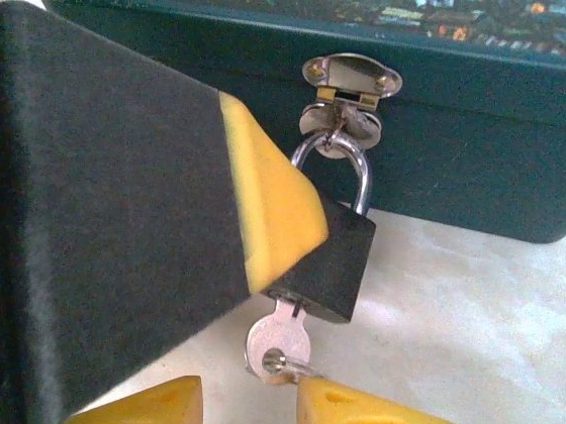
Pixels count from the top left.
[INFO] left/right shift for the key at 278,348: 0.7 cm to the right
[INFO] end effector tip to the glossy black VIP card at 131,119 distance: Not in frame
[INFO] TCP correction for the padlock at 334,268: 2.1 cm to the right, 2.5 cm up
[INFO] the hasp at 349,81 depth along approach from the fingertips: 3.4 cm
